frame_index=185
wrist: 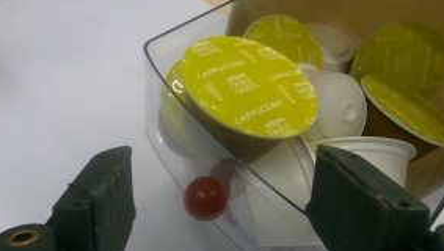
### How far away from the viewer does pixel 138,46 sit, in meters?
From the lens, pixel 138,46 is about 0.39 m away.

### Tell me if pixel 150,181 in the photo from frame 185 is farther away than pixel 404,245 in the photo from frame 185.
Yes

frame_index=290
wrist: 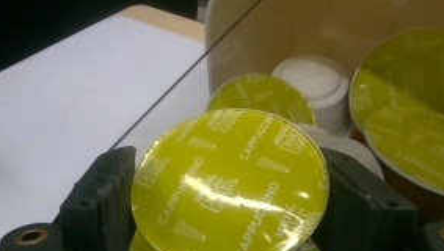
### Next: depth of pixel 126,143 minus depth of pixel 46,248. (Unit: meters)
The range offset of pixel 126,143 beyond pixel 46,248 is 0.27 m.

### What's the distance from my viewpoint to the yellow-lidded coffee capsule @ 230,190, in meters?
The camera is separated from the yellow-lidded coffee capsule @ 230,190 by 0.09 m.

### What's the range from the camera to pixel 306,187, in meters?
The depth of pixel 306,187 is 0.09 m.

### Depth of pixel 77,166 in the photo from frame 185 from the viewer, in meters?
The camera depth at pixel 77,166 in the photo from frame 185 is 0.26 m.

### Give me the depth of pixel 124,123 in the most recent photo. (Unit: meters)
From where the picture was taken, pixel 124,123 in the most recent photo is about 0.35 m away.

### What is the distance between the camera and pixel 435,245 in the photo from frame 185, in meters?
Judging by eye, pixel 435,245 in the photo from frame 185 is 0.07 m from the camera.

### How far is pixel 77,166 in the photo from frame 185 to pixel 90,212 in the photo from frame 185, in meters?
The direct distance between pixel 77,166 in the photo from frame 185 and pixel 90,212 in the photo from frame 185 works out to 0.22 m.

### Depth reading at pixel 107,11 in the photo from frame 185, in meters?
Looking through the camera, pixel 107,11 in the photo from frame 185 is about 0.42 m away.

